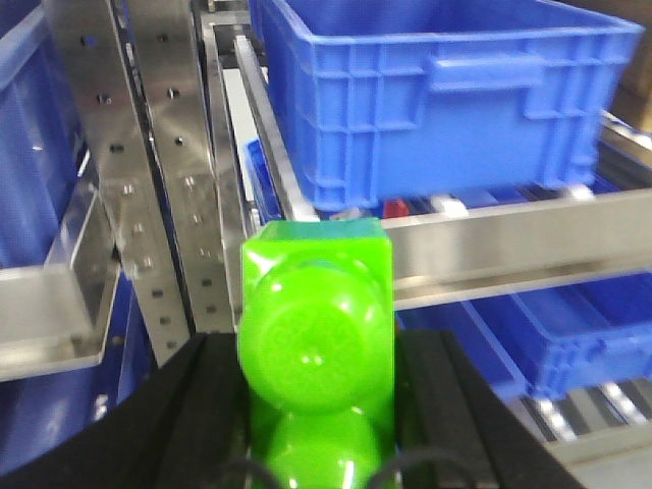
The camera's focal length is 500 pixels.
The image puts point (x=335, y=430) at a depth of 0.096 m.
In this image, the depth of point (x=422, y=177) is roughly 0.528 m.
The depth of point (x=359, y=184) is 0.518 m.
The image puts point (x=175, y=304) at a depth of 0.613 m.
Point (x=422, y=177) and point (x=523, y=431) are 0.462 m apart.
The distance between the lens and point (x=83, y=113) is 0.442 m.
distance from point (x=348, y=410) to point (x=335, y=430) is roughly 0.004 m
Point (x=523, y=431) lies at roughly 0.080 m from the camera.
